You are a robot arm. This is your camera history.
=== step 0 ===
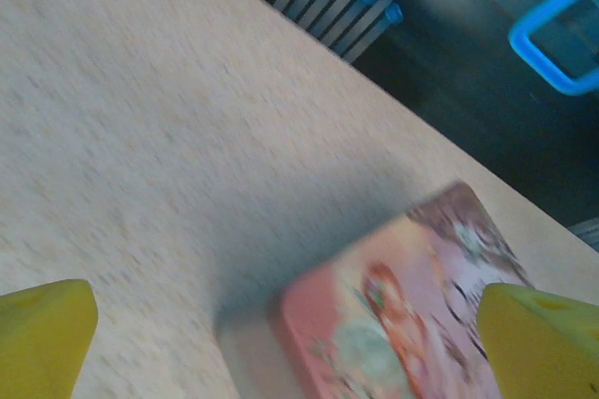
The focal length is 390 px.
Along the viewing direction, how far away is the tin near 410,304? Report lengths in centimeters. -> 23.8 centimetres
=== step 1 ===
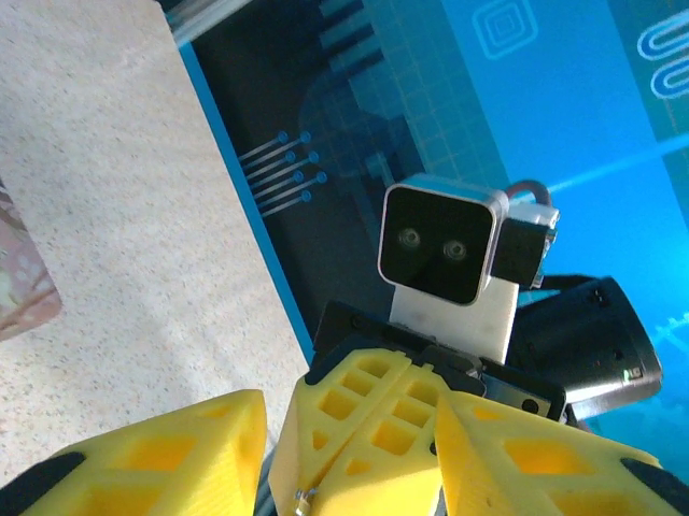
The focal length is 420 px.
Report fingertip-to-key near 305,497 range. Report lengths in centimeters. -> 2.4 centimetres
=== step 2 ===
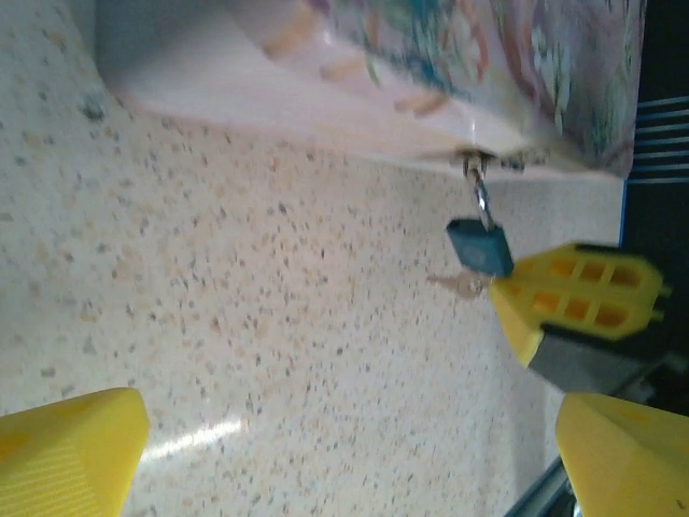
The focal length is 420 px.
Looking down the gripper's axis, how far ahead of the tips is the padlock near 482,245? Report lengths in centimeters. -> 8.8 centimetres
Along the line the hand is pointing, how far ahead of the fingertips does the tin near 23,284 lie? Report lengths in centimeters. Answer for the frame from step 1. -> 16.1 centimetres
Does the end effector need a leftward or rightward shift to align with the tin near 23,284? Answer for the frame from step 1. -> Left
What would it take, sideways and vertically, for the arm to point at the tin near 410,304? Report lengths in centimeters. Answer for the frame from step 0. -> Right 7.7 centimetres / down 11.5 centimetres
